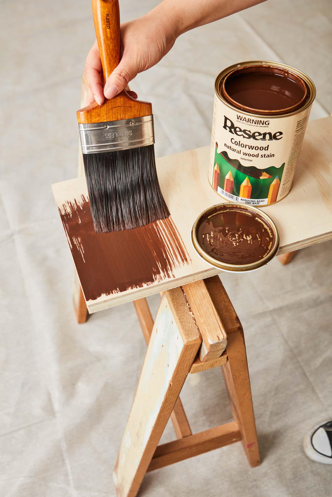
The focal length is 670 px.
| gripper opening for the metal can lid | 0.100 meters |
| longer object the open paint can at x=258, y=130 vs the can rim at x=275, y=65 | the open paint can |
| the open paint can at x=258, y=130_width | 0.101 meters |
